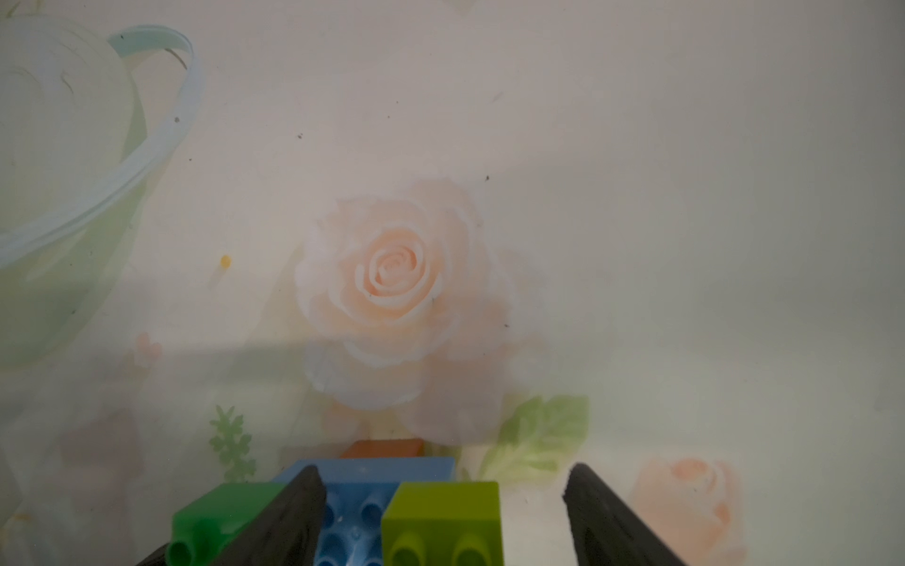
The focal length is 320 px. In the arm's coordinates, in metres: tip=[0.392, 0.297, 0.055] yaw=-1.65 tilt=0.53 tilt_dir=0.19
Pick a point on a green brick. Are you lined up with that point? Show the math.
Green brick: at (215, 515)
Going straight down, the gripper lands at: (446, 476)
Error right in the picture ~ -0.066 m
Error up in the picture ~ -0.010 m
Picture right, in the arm's axes = (cos(yaw), sin(yaw)) = (cos(-1.65), sin(-1.65)) = (-0.079, -0.997)
Picture up, in the arm's axes = (-sin(yaw), cos(yaw)) = (0.997, -0.079)
Move = error right * picture right + error up * picture up = -0.066 * (-0.079, -0.997) + (-0.010) * (0.997, -0.079) = (-0.005, 0.067) m
Target = tip + move = (0.392, 0.297) + (-0.005, 0.067) = (0.387, 0.364) m
Length of the move = sqrt((-0.005)**2 + 0.067**2) = 0.067 m
Lined up (within 0.02 m)? 0.067 >= 0.02, so no
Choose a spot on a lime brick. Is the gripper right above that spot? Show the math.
Lime brick: at (440, 519)
Going straight down, the gripper lands at: (446, 476)
Error right in the picture ~ 0.001 m
Error up in the picture ~ -0.002 m
Picture right, in the arm's axes = (cos(yaw), sin(yaw)) = (cos(-1.65), sin(-1.65)) = (-0.079, -0.997)
Picture up, in the arm's axes = (-sin(yaw), cos(yaw)) = (0.997, -0.079)
Move = error right * picture right + error up * picture up = 0.001 * (-0.079, -0.997) + (-0.002) * (0.997, -0.079) = (-0.002, -0.001) m
Target = tip + move = (0.392, 0.297) + (-0.002, -0.001) = (0.390, 0.296) m
Length of the move = sqrt((-0.002)**2 + (-0.001)**2) = 0.002 m
Lined up (within 0.02 m)? 0.002 < 0.02, so yes
